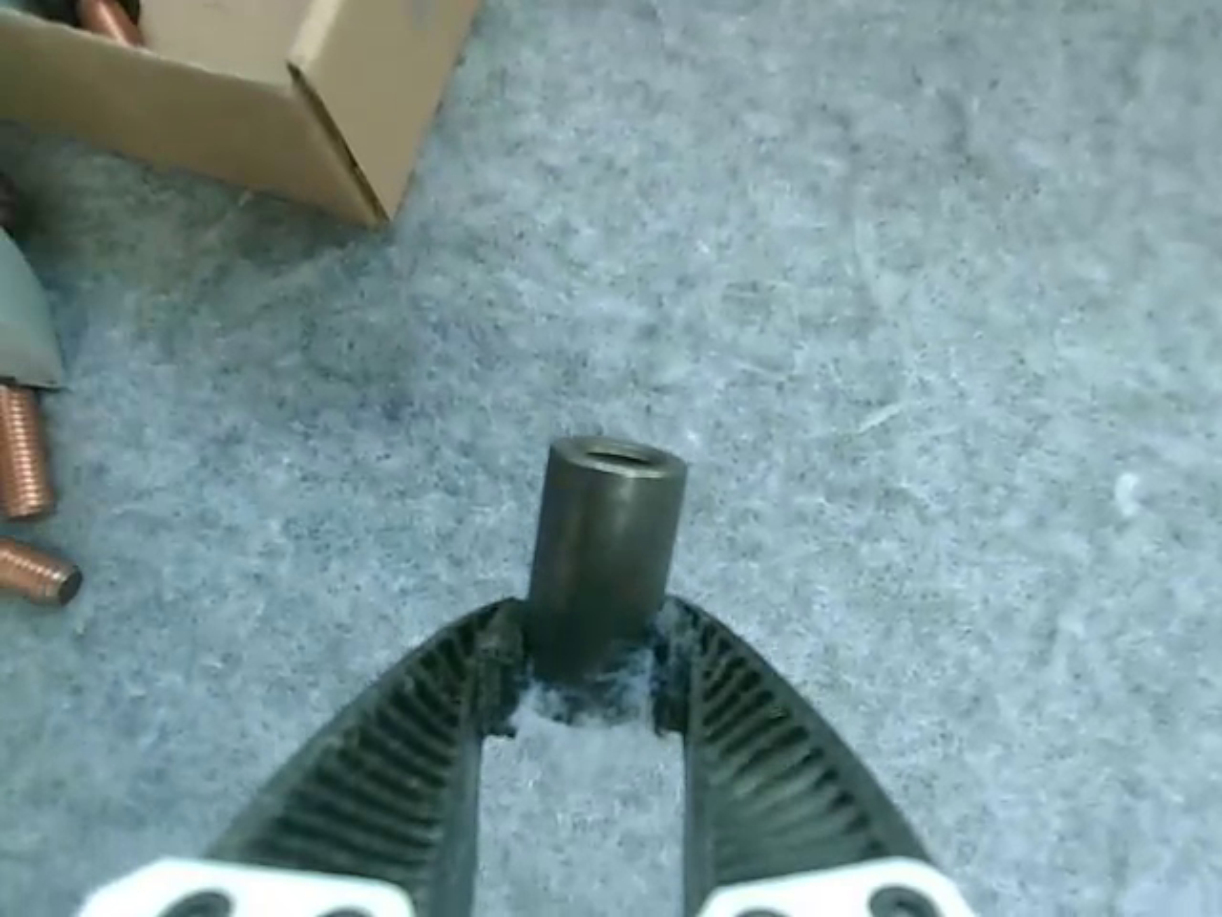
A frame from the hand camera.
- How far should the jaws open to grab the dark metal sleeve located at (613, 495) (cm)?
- 1.7 centimetres
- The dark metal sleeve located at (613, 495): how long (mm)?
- 30 millimetres
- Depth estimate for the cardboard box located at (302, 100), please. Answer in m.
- 0.144 metres
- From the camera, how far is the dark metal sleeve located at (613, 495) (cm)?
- 10.1 centimetres
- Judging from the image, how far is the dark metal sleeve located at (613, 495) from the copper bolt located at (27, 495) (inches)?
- 5.4 inches
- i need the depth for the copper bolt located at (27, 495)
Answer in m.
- 0.170 metres
